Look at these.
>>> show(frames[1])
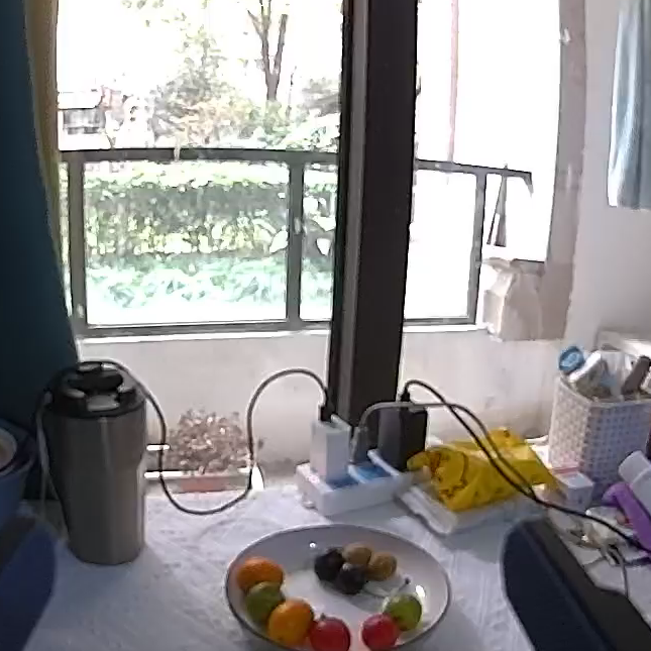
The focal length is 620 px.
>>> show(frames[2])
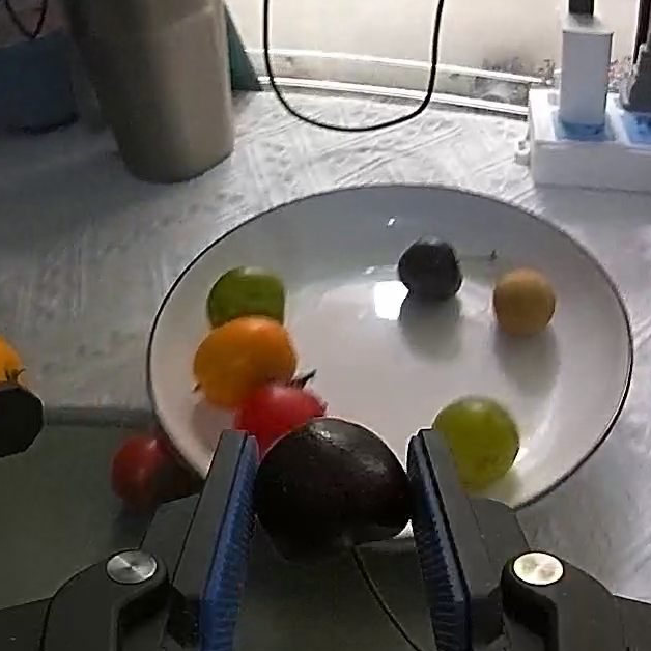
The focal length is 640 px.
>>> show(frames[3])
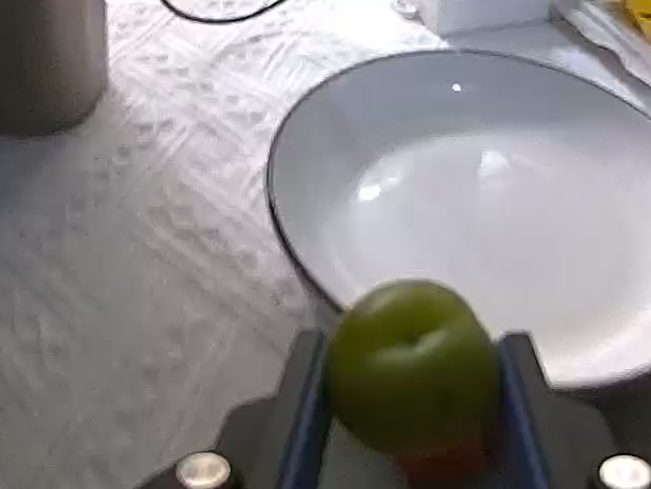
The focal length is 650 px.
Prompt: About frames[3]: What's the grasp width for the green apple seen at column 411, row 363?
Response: 0.030 metres

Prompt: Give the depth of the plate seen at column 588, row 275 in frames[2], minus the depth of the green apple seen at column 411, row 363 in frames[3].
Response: 0.136 metres

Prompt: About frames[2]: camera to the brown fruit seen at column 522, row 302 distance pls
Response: 0.236 metres

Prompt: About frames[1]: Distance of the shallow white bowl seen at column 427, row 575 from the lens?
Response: 0.479 metres

